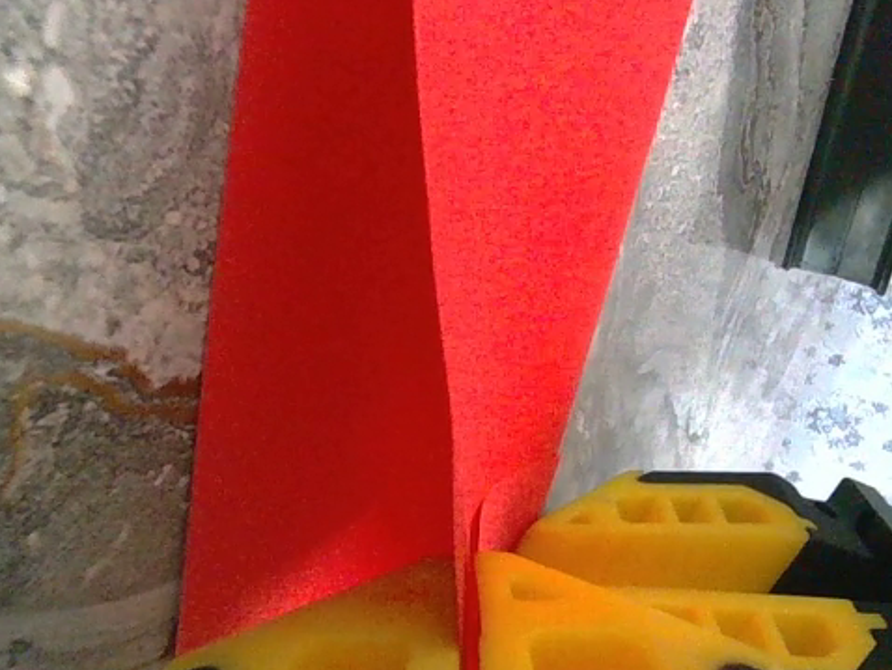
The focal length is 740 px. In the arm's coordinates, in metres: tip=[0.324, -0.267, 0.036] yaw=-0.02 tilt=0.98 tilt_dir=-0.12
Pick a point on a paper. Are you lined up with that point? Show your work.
Paper: at (411, 243)
Where the gripper would land if lowered straight down: (345, 525)
Offset right in the image: about 0.002 m
Offset up in the image: about 0.046 m
Image right, in the arm's axes = (cos(yaw), sin(yaw)) = (cos(-0.02), sin(-0.02)) = (1.000, -0.020)
Image up, in the arm's axes = (-sin(yaw), cos(yaw)) = (0.020, 1.000)
Move = offset right * image right + offset up * image up = 0.002 * (1.000, -0.020) + 0.046 * (0.020, 1.000) = (0.003, 0.046) m
New position = tip + move = (0.324, -0.267) + (0.003, 0.046) = (0.327, -0.221) m
Distance to move = sqrt(0.003^2 + 0.046^2) = 0.046 m
Lined up (within 0.02 m)? 0.046 >= 0.02, so no
